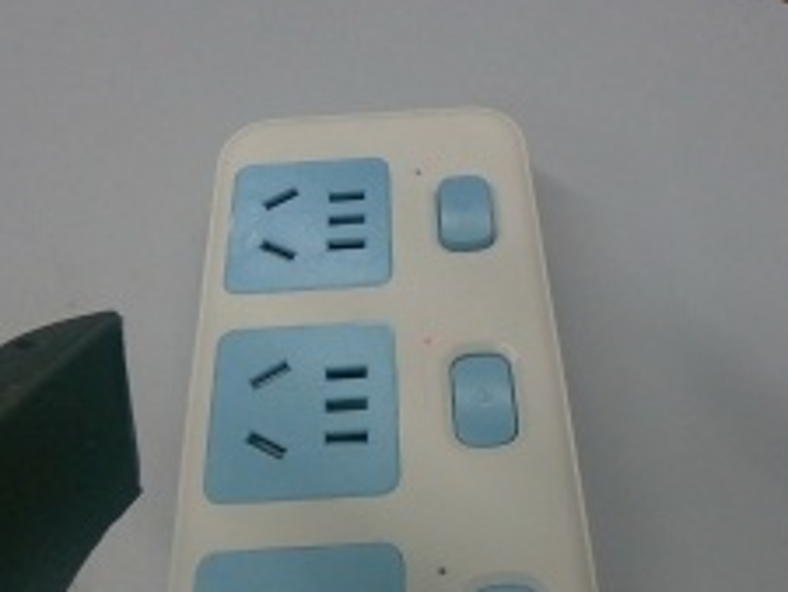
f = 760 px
From the image, the width of the blue rocker switch @ 485,408 is estimated at 1.1 centimeters.
The span of the blue rocker switch @ 485,408 along its longest direction is 1.7 centimeters.
